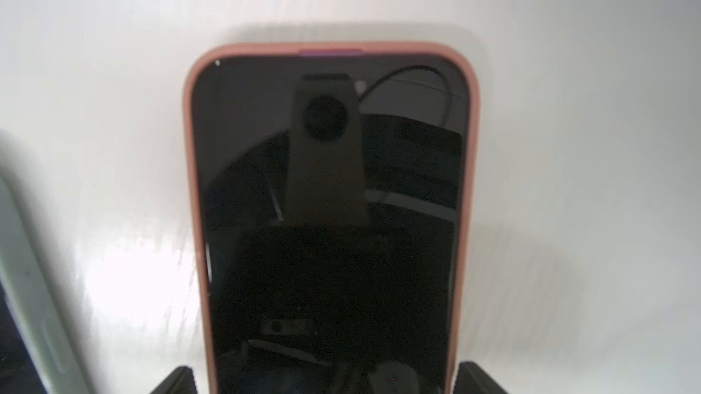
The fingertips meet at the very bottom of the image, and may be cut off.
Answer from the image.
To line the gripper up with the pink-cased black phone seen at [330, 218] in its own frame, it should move 0.1 inches to the right and 1.8 inches up.
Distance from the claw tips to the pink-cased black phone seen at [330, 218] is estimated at 1.8 inches.
